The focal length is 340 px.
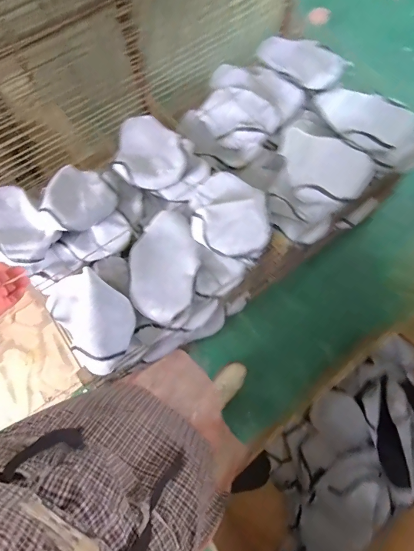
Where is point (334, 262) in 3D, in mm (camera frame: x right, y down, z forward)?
(482, -48, 1285)

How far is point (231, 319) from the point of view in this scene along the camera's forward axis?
4.327ft

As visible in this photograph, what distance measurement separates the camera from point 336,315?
1.237 metres

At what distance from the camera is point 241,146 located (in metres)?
1.014

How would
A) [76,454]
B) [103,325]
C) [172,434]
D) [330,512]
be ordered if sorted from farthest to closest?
1. [330,512]
2. [103,325]
3. [172,434]
4. [76,454]

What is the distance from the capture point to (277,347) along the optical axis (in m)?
1.268

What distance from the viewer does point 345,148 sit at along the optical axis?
2.921 ft

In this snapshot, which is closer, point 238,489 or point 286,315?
point 238,489

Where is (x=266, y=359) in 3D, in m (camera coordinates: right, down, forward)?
(0.220, 0.311, 1.250)

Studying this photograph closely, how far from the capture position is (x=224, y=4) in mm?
944

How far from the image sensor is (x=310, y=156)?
91.3 cm

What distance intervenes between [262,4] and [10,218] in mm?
982

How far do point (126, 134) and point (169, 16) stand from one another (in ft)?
1.054

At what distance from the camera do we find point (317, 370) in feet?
3.909

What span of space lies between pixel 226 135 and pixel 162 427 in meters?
0.826

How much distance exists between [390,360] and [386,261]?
361 millimetres

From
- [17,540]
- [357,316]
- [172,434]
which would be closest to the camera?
[17,540]

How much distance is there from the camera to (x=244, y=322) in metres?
1.312

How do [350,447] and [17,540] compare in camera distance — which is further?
[350,447]

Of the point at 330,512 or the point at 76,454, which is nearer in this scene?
the point at 76,454

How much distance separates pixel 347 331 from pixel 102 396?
0.871m

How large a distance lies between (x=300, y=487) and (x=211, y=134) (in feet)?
3.577

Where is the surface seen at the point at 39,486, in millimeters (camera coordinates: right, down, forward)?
(-196, 246, 396)
